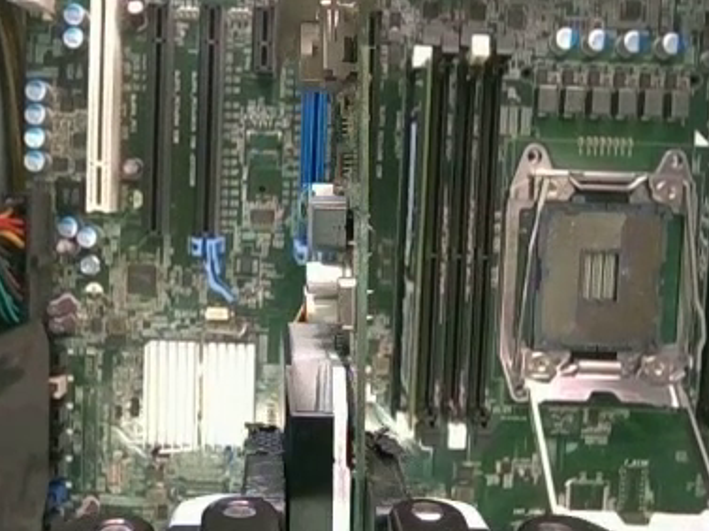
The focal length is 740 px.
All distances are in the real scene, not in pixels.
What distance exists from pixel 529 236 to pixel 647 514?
10.8 centimetres

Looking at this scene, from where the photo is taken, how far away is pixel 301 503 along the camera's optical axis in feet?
0.436

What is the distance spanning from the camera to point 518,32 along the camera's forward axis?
293mm

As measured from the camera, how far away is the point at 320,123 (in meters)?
0.288

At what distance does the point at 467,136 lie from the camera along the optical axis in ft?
0.960

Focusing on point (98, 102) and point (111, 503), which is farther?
point (111, 503)

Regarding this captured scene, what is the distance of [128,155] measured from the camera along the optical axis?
285mm

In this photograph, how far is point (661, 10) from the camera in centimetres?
29.6

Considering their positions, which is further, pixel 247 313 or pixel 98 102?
pixel 247 313

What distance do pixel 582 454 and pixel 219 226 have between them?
17.4 centimetres

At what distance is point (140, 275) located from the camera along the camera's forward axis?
0.954 ft

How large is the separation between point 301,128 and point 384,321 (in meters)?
0.083

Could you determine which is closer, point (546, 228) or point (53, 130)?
point (53, 130)

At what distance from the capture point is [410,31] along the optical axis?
0.949 feet

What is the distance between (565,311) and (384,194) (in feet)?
0.282

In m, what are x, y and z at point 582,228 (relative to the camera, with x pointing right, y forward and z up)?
(0.090, 0.302, 0.015)

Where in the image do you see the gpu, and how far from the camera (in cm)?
(315, 415), 13.7 cm

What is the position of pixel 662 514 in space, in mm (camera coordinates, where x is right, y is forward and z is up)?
(107, 274, -87)
